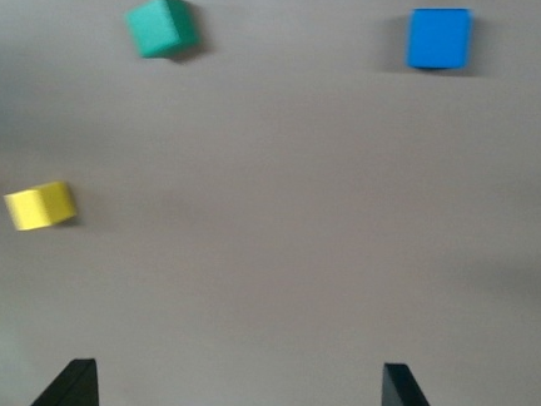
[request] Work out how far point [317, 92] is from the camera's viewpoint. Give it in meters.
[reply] Its depth is about 0.518 m.
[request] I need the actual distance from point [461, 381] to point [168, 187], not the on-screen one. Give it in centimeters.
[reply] Roughly 41.9 cm.
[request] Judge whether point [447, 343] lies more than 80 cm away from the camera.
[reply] No
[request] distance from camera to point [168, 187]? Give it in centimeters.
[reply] Its depth is about 61.1 cm.
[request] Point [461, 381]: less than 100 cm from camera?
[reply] Yes
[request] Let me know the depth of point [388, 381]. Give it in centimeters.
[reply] Depth: 14.1 cm.
